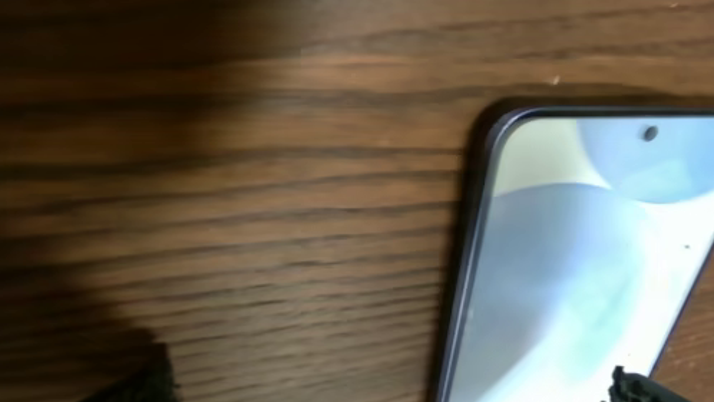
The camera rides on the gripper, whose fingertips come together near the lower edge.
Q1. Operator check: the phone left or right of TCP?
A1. Right

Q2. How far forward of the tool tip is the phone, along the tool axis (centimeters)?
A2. 2.5 cm

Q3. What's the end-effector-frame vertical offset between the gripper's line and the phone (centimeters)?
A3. Up by 3.6 cm

